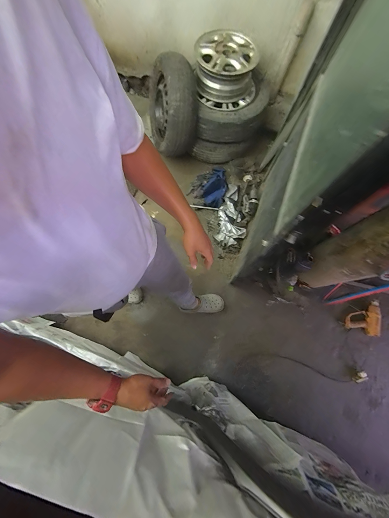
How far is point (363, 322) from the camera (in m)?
1.353
